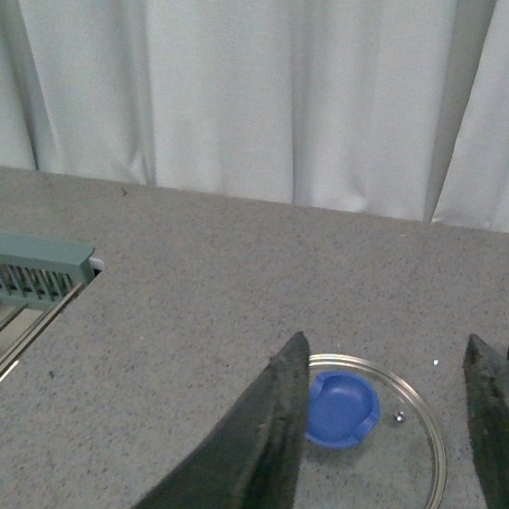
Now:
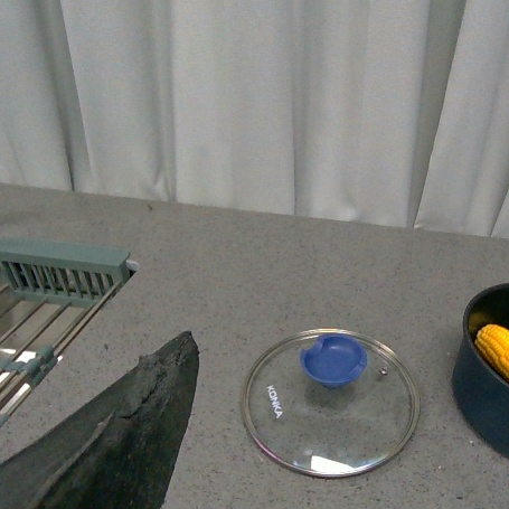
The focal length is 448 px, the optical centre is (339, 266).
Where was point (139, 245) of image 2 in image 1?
[107, 238]
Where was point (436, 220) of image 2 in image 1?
[459, 214]
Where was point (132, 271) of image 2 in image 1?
[97, 270]
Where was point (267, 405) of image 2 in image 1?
hidden
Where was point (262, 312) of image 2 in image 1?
[249, 329]
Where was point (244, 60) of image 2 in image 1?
[233, 15]
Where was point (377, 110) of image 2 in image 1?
[394, 80]
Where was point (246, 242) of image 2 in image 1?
[235, 236]
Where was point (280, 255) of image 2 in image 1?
[274, 254]
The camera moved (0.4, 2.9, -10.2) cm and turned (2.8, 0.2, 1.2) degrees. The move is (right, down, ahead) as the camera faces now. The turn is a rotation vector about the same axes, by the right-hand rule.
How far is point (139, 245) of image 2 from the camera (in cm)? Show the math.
In image 1: (107, 238)
Lens distortion: small
Without the rotation = (107, 238) rotated by (-2.8, -0.2, -1.2) degrees = (105, 265)
Parallax in x = 105 − 139 = -34 px
Pixels from centre = 105 − 339 = -234 px
Depth = (focal length × move right − pixels from centre × move ahead) ÷ parallax = (448 × 0.4 − (-234) × (-10.2)) ÷ (-34) = (179.2 − 2386.8) ÷ (-34) = -2207.6 ÷ (-34) = 64.9 cm
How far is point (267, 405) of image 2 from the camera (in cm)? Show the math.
In image 1: hidden, so can't triangulate
Estimated depth ≈ 41.8 cm
